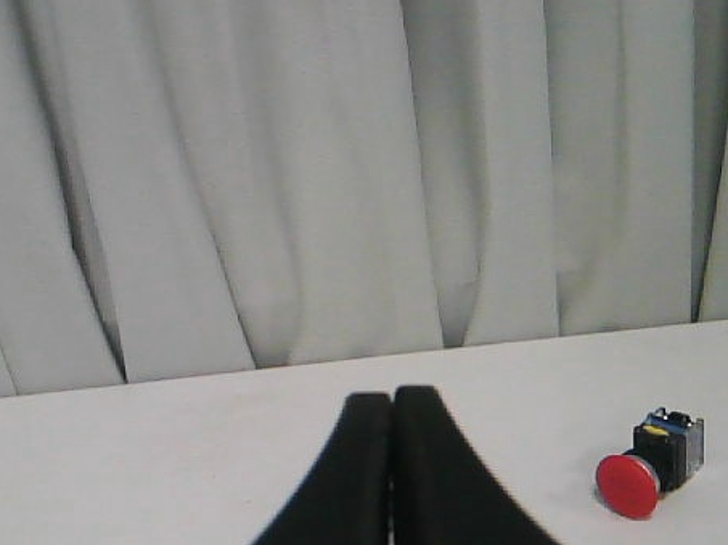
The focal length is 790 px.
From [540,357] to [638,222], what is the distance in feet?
0.47

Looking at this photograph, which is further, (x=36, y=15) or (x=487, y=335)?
(x=487, y=335)

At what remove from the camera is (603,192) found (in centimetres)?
64.2

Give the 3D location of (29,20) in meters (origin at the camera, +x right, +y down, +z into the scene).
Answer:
(-0.244, -0.185, 0.592)

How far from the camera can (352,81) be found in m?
0.60

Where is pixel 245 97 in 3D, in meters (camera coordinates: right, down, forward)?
(-0.091, -0.135, 0.610)

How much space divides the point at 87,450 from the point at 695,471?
438 mm

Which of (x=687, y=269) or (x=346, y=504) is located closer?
(x=346, y=504)

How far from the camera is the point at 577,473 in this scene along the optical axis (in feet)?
1.73

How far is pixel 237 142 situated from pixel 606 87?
0.29 metres

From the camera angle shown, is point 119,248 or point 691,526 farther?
point 119,248

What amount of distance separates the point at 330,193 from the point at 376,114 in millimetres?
74

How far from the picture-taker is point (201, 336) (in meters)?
0.68

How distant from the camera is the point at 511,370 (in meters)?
0.66

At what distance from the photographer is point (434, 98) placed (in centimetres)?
61.8

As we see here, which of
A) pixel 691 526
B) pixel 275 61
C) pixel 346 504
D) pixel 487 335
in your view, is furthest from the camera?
pixel 487 335

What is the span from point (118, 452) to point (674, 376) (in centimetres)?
43.9

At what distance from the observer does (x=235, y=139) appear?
621 mm

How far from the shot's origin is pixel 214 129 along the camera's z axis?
61.8 centimetres

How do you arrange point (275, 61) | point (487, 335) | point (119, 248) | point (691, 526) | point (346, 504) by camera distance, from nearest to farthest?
point (346, 504)
point (691, 526)
point (275, 61)
point (119, 248)
point (487, 335)

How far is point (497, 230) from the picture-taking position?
0.64 meters

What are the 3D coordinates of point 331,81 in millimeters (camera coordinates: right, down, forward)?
(-24, -145, 599)

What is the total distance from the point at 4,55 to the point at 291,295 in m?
0.28
